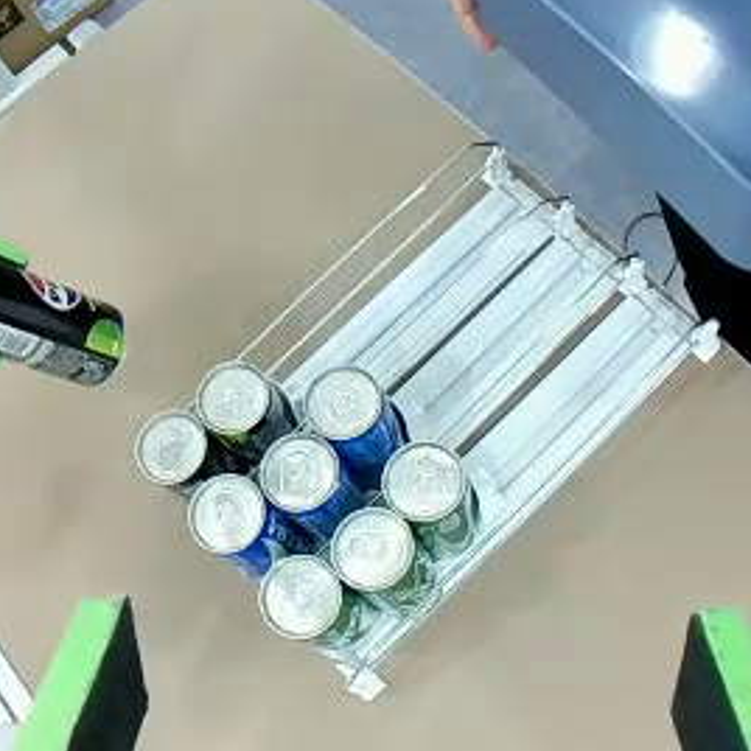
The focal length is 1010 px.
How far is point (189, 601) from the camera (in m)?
0.76
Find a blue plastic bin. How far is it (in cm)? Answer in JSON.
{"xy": [741, 23], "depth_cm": 58.8}
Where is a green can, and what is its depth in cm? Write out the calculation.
Position in the image: (430, 486)
Edge pixels: (406, 520), (467, 475)
Span in pixels = √((467 − 406)² + (520 − 475)²) = 76 px
Actual span ≈ 4.6 cm
Depth = focal length × actual span / span in pixels = 1010 × 4.6 / 76 = 61.1 cm
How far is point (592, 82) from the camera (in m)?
0.55
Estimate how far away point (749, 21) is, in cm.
58.7
